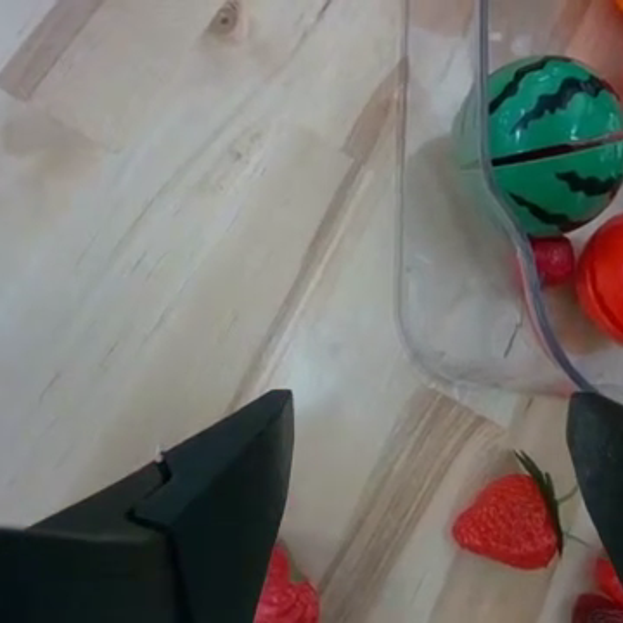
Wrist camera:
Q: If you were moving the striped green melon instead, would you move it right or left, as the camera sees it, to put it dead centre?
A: Left.
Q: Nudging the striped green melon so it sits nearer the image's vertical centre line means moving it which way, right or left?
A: Left.
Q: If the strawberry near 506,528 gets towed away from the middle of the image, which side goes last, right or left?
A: Left.
